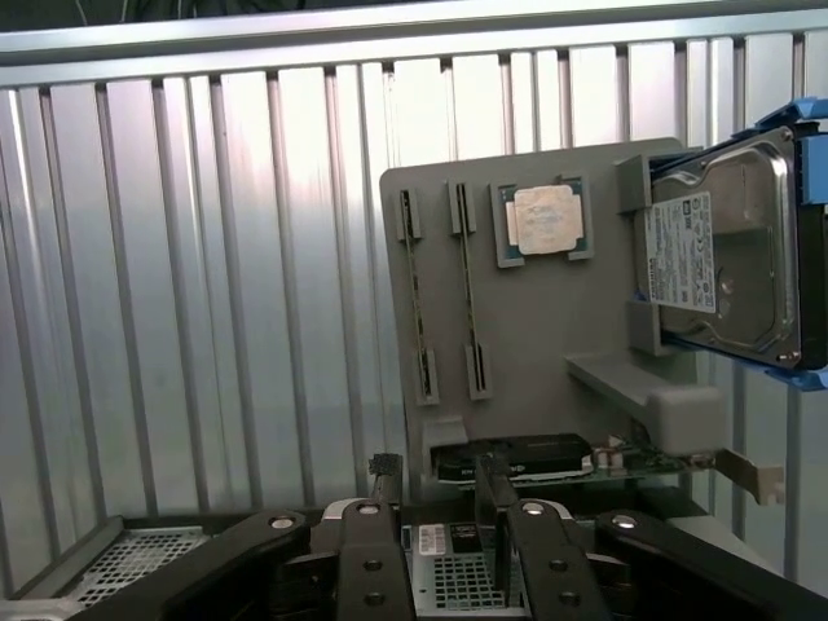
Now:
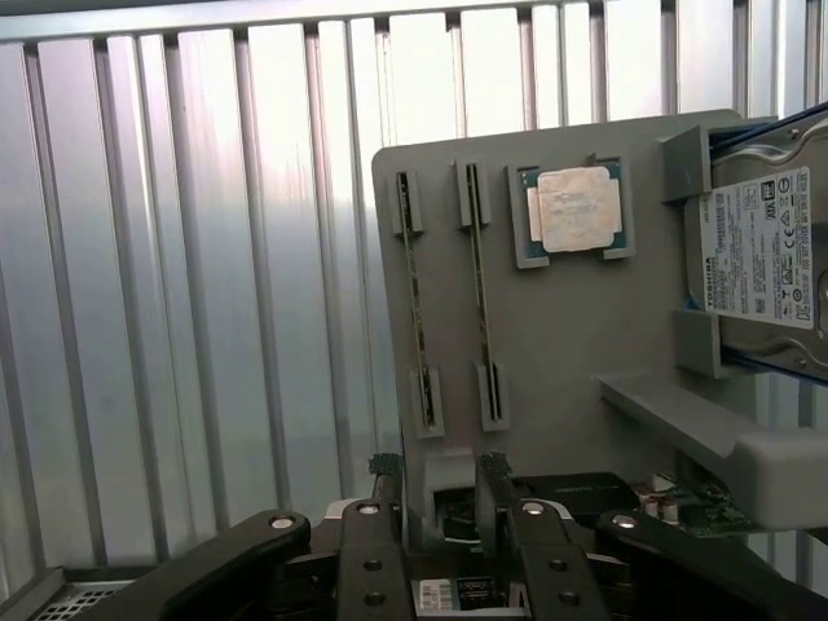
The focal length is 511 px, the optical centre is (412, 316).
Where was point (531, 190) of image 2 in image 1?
[509, 204]
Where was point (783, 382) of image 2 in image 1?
[719, 359]
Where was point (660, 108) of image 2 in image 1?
[616, 136]
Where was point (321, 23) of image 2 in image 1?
[338, 67]
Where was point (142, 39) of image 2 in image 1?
[192, 79]
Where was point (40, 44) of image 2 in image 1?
[109, 84]
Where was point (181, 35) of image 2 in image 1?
[224, 76]
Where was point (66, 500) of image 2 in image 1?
[124, 460]
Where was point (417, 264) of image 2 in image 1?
[417, 264]
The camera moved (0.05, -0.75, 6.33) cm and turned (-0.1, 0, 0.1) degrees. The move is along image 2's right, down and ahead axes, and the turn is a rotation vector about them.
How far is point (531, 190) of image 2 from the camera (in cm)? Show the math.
Same point in image 1: (509, 204)
Lens distortion: small
Without the rotation = (509, 204) rotated by (0.1, 0, -0.1) degrees = (509, 203)
Parallax in x = 509 - 531 = -22 px
Pixels from centre = 509 - 412 = 97 px
Depth = (focal length · move right - pixels from centre · move ahead) / parallax = (511 · 0.05 - 97 · 6.33) / (-22) = (25.55 - 614.01) / (-22) = -588.46 / (-22) = 26.7 cm
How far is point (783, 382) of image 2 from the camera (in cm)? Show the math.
Same point in image 1: (719, 359)
Lens distortion: small
Without the rotation = (719, 359) rotated by (0.1, 0, -0.1) degrees = (719, 358)
Parallax in x = 719 - 783 = -64 px
Pixels from centre = 719 - 412 = 307 px
Depth = (focal length · move right - pixels from centre · move ahead) / parallax = (511 · 0.05 - 307 · 6.33) / (-64) = (25.55 - 1943.31) / (-64) = -1917.76 / (-64) = 30.0 cm
